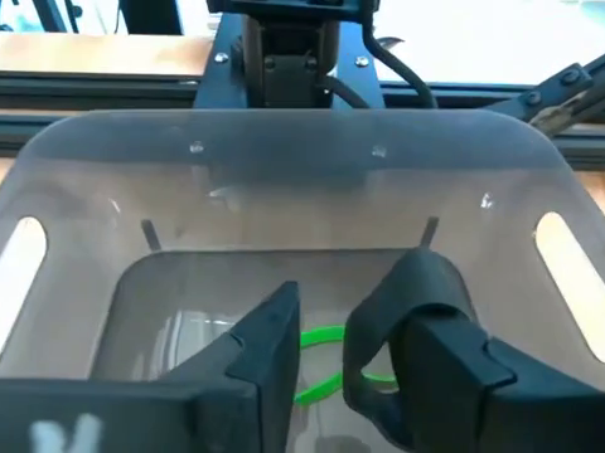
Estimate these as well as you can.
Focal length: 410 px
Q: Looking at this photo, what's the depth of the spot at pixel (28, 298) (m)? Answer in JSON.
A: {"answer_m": 0.137}
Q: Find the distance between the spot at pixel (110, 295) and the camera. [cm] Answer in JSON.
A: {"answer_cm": 19.3}
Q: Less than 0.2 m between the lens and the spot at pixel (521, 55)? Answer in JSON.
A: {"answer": false}
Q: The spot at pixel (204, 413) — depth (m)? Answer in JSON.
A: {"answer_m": 0.037}
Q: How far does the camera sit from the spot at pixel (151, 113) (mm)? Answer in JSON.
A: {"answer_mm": 159}
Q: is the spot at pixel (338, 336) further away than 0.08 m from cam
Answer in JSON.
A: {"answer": true}
